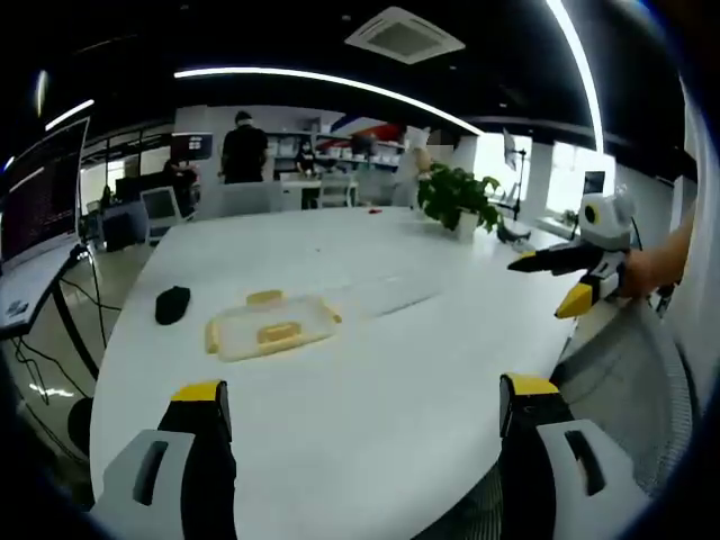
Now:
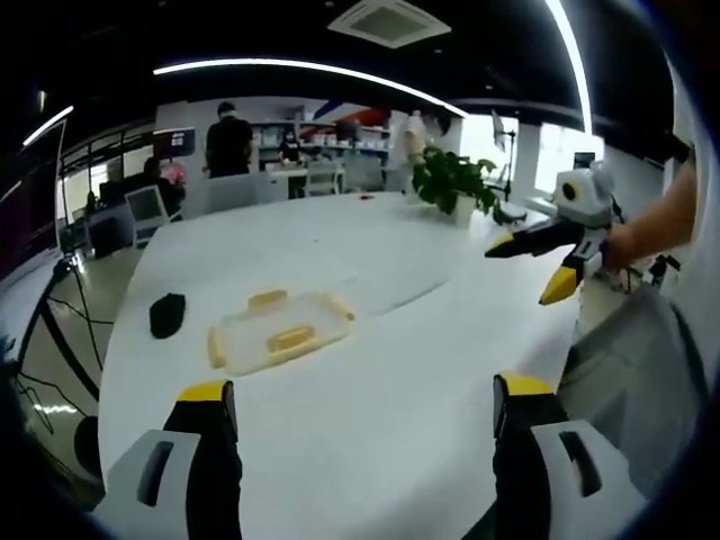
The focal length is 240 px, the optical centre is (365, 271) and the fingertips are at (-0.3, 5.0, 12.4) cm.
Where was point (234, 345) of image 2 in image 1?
[229, 334]
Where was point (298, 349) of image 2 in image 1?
[286, 342]
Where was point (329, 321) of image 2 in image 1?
[317, 321]
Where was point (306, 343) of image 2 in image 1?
[293, 338]
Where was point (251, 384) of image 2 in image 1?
[242, 370]
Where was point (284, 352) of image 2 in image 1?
[272, 344]
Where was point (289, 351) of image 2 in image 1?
[278, 344]
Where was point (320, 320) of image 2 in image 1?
[309, 319]
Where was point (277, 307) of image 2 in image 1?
[271, 305]
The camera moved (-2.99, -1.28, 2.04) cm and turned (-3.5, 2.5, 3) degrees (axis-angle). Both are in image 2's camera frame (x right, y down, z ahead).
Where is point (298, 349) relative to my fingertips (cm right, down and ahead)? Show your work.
Same point in image 1: (286, 342)
Lens distortion: too large to triangulate
Depth ≈ 26.5 cm
Right of the camera ≈ -7.9 cm
Down from the camera ≈ 9.2 cm
Offset = (right, down, depth) − fingertips = (-7.9, 9.2, 26.5) − (-0.3, 5.0, 12.4) = (-7.6, 4.2, 14.1) cm
Between the fingers? no
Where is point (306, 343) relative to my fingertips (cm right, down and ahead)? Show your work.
Same point in image 1: (293, 338)
Lens distortion: too large to triangulate
Depth ≈ 27.0 cm
Right of the camera ≈ -7.0 cm
Down from the camera ≈ 8.6 cm
Offset = (right, down, depth) − fingertips = (-7.0, 8.6, 27.0) − (-0.3, 5.0, 12.4) = (-6.7, 3.6, 14.6) cm
Between the fingers? no
